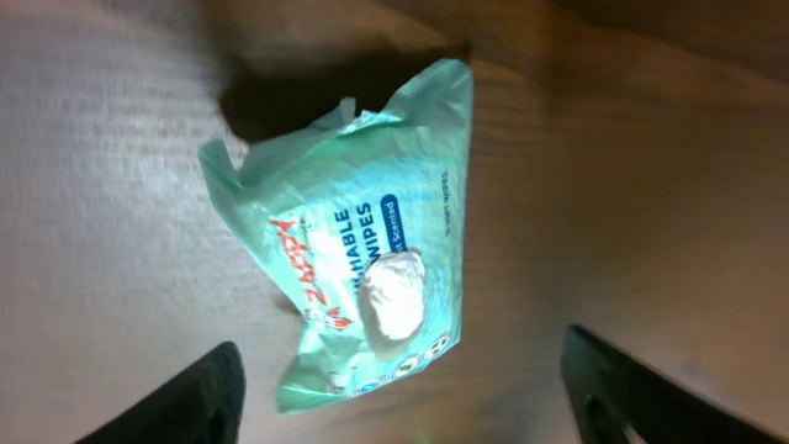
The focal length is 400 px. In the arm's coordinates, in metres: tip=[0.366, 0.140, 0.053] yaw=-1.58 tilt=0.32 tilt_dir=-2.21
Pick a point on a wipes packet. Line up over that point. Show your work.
Wipes packet: at (359, 222)
Where the gripper would land: (370, 300)
Error right in the picture ≈ -0.001 m
Error up in the picture ≈ 0.024 m
Picture right, in the arm's axes = (cos(yaw), sin(yaw)) = (cos(-1.58), sin(-1.58)) = (-0.009, -1.000)
Picture up, in the arm's axes = (-sin(yaw), cos(yaw)) = (1.000, -0.009)
Move = error right × picture right + error up × picture up = -0.001 × (-0.009, -1.000) + 0.024 × (1.000, -0.009) = (0.024, 0.001) m
Goal = tip + move = (0.366, 0.140) + (0.024, 0.001) = (0.390, 0.141) m
Distance to move = √(0.024² + 0.001²) = 0.024 m
Already lined up (within 0.02 m)? 0.024 ≥ 0.02, so no
